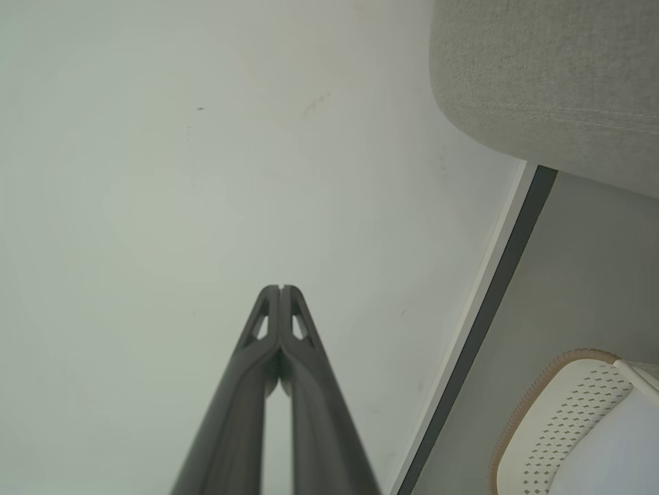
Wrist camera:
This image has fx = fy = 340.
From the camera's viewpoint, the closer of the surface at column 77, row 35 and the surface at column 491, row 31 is the surface at column 491, row 31.
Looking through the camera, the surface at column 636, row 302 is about 47.8 centimeters away.
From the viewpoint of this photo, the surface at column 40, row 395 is 61.3 centimeters away.
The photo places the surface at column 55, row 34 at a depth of 41.5 centimeters.
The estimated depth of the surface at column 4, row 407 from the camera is 60.5 centimeters.
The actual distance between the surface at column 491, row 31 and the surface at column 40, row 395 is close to 95.7 centimeters.
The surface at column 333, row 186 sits 56.5 centimeters from the camera.
